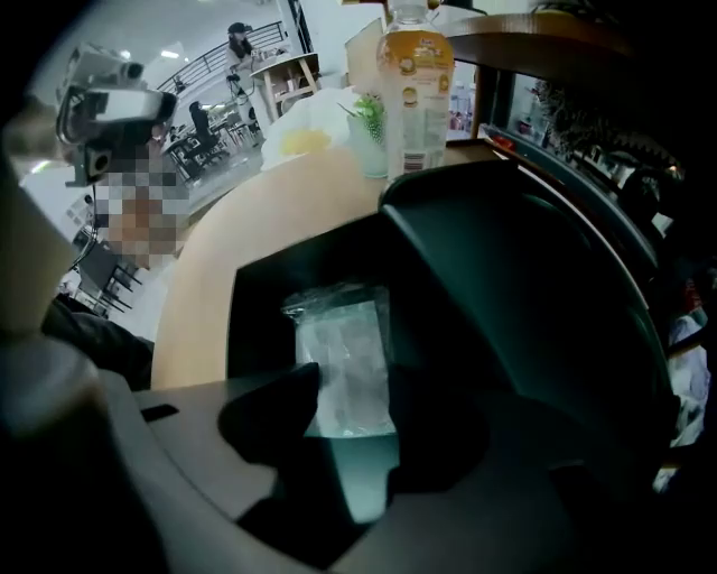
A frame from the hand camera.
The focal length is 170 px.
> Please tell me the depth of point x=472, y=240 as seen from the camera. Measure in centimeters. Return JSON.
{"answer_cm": 7.7}
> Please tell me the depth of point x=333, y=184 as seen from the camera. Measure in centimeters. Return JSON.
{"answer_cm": 27.9}
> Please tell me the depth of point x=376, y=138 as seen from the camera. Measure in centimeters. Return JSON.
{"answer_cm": 19.9}
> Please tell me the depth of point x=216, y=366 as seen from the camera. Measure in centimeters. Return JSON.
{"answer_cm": 14.4}
